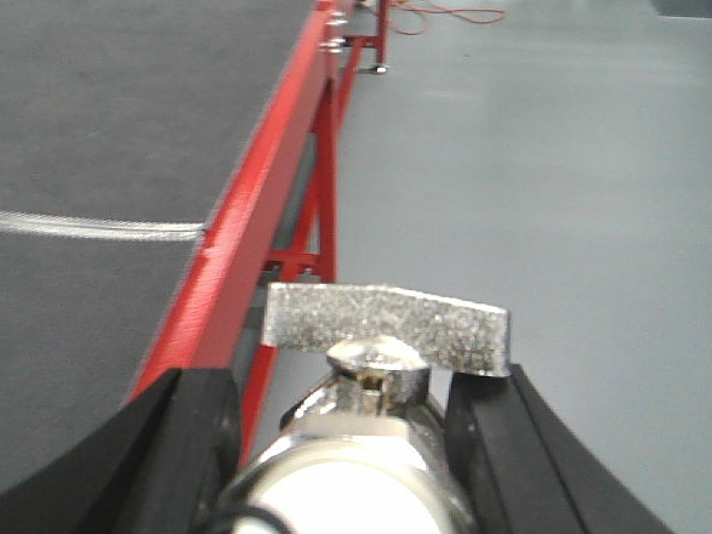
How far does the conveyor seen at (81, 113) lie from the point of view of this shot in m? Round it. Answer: 0.78 metres.
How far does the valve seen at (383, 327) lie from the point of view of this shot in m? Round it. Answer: 0.12 metres.
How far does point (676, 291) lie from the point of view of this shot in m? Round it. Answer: 1.62 metres.
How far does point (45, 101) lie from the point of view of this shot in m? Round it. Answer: 0.80 metres.
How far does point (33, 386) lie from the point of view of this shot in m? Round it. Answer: 0.47 metres.
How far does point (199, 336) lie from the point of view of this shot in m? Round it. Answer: 0.52 metres.
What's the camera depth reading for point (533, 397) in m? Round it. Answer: 0.11 metres.
